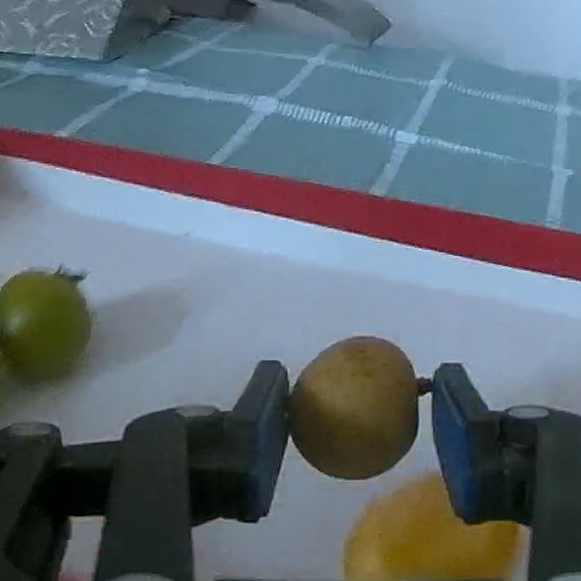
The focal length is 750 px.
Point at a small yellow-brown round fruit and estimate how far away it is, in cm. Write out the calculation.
Pixel: (351, 409)
Endpoints: (352, 337), (352, 478)
Size in the image = 478 − 337 = 141 px
Physical size ≈ 2.7 cm
Depth = focal length × physical size ÷ size in the image = 750 × 2.7 ÷ 141 = 14.4 cm
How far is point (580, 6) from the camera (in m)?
0.714
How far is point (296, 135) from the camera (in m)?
0.437
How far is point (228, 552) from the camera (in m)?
0.192
